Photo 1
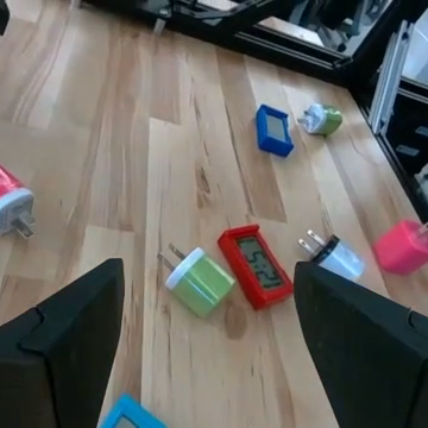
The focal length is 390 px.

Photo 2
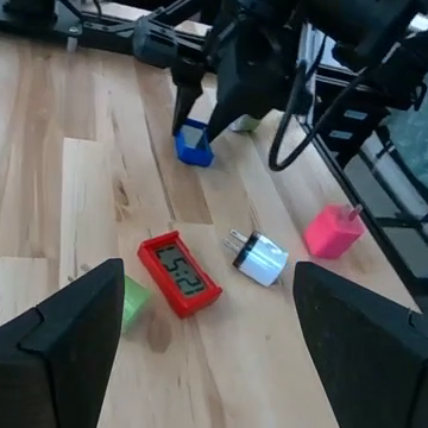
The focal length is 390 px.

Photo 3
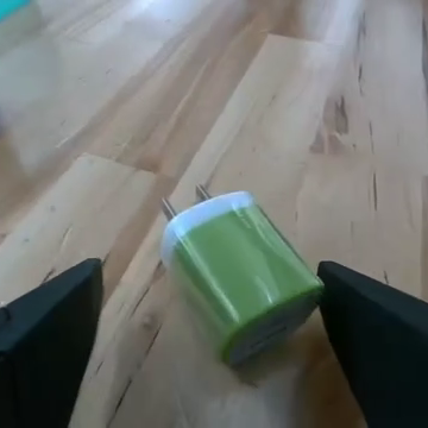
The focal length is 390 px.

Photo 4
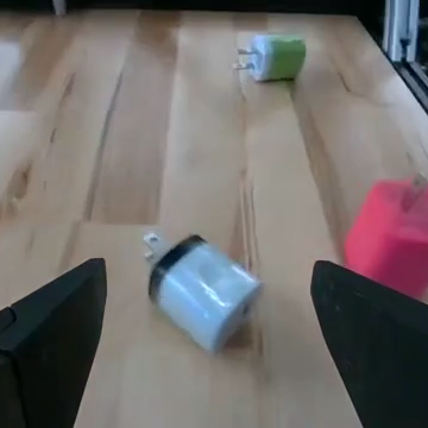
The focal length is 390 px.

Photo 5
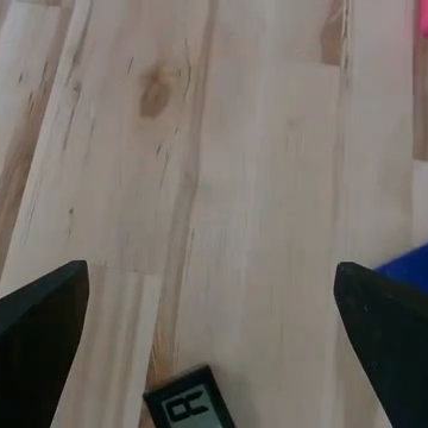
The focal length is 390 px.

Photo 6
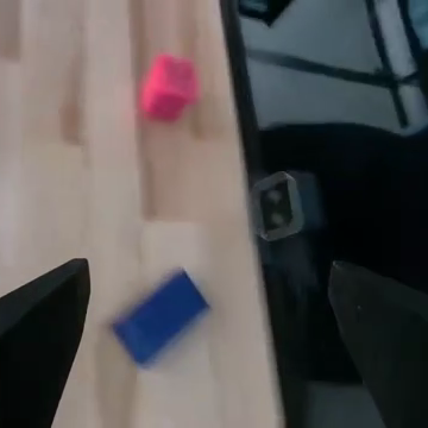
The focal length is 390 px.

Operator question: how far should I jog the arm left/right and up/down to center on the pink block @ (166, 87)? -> Left: 1.7cm, up: 4.9cm
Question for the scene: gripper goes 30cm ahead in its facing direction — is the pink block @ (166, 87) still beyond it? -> No
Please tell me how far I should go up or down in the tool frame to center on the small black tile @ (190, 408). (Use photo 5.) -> Down: 9.2cm
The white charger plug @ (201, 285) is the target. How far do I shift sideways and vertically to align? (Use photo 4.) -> Left: 0.1cm, down: 1.5cm
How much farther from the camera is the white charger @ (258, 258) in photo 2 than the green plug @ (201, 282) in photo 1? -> 5.6cm
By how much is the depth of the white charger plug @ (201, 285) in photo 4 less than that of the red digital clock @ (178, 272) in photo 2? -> 15.0cm
